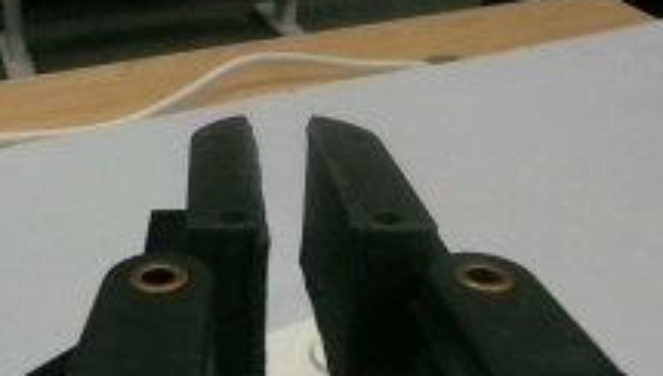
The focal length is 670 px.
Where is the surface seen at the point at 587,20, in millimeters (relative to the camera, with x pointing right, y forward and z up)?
(221, 631, 147)

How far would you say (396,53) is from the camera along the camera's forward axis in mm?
524

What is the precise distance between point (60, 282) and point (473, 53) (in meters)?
0.380

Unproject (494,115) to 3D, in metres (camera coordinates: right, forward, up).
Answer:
(0.099, 0.436, 0.045)

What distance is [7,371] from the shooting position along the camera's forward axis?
229mm

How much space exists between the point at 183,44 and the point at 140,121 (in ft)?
5.514

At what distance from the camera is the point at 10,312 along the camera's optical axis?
250 millimetres

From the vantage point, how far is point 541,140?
42.0cm

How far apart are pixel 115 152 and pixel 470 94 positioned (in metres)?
0.234

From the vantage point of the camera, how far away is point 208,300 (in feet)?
0.228

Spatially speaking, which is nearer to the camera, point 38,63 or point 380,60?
point 380,60

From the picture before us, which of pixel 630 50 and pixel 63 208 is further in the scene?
pixel 630 50

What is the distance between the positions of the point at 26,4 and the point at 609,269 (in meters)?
2.071

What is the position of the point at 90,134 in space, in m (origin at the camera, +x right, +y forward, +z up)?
(-0.132, 0.354, 0.030)

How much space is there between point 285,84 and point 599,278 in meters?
0.218

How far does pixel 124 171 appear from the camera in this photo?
0.333m

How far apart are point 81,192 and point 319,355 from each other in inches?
6.24

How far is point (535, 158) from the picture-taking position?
0.402m

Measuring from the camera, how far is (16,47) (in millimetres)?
1657

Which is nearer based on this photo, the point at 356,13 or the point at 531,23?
the point at 531,23

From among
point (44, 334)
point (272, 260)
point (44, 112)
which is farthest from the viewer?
point (44, 112)

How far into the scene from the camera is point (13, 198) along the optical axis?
0.302 meters

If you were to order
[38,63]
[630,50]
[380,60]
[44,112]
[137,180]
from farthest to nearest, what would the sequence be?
[38,63], [630,50], [380,60], [44,112], [137,180]
